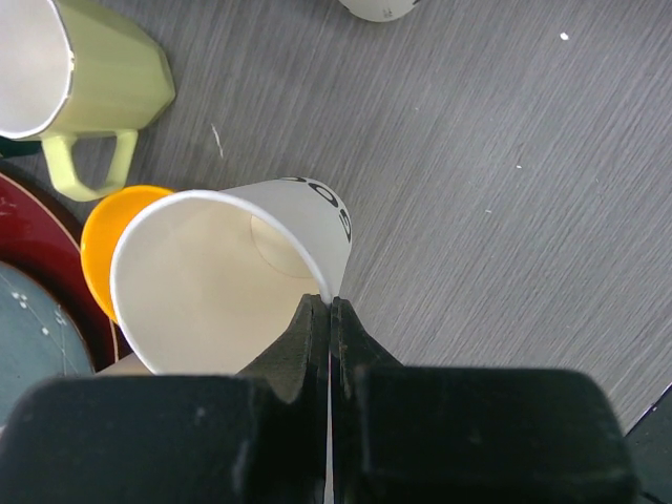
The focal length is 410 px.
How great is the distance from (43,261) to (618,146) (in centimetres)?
45.5

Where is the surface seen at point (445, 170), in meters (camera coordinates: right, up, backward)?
(0.075, 0.057, -0.283)

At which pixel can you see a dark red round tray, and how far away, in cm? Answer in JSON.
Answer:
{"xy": [32, 257], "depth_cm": 36.0}

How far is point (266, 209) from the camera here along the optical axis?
0.135 meters

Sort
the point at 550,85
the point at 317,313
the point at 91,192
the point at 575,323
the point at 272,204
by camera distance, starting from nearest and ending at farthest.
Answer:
the point at 317,313, the point at 272,204, the point at 91,192, the point at 550,85, the point at 575,323

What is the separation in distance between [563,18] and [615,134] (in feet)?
0.259

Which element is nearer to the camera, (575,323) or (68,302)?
(575,323)

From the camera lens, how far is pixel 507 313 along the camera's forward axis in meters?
0.300

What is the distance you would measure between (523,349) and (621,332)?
6.6cm

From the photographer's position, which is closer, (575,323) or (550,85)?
(550,85)

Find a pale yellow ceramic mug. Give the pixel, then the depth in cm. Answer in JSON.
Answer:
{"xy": [95, 74], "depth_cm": 21.1}

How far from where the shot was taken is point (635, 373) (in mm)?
294

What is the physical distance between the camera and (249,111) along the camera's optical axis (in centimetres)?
29.8

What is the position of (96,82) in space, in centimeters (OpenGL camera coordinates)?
(-12.6, 9.0, -21.3)

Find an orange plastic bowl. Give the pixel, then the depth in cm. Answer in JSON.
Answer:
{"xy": [103, 236], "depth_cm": 29.1}

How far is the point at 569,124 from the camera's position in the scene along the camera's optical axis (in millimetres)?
262

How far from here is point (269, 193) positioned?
0.526ft

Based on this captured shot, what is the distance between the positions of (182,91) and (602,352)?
0.361m

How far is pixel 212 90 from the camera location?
0.981 ft

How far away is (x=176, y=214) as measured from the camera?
15.9 centimetres
